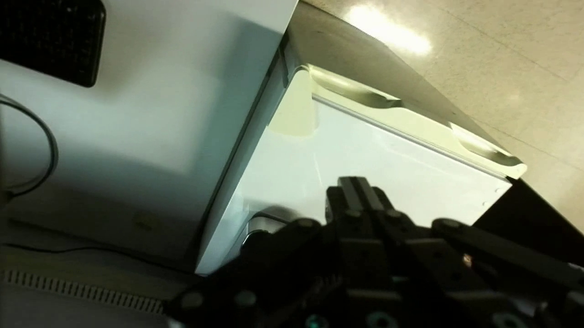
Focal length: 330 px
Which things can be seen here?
A keyboard, a pale desk, dark cables, a white box-shaped unit with a cream edge, a beige floor and a black gripper are in view.

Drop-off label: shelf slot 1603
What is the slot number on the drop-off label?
Slot 1603

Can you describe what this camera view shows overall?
The view is tilted and looks down on a pale work surface beside a white, box-shaped appliance or cabinet with a cream-coloured edge. A dark gripper fills the bottom of the frame, and a shiny beige floor shows at the upper right.

The black keyboard near 50,38 further away than the white desk near 150,104?
No.

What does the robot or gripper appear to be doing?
The gripper is held over the white unit, but the exact task isn't clear from this view.

